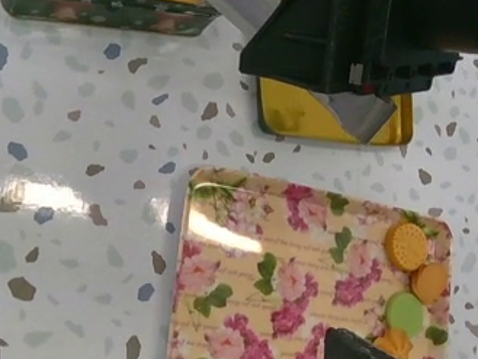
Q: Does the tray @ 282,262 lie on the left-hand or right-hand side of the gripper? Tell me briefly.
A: The tray @ 282,262? right.
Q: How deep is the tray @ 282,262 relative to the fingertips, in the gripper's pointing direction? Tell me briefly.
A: 24.3 centimetres more.
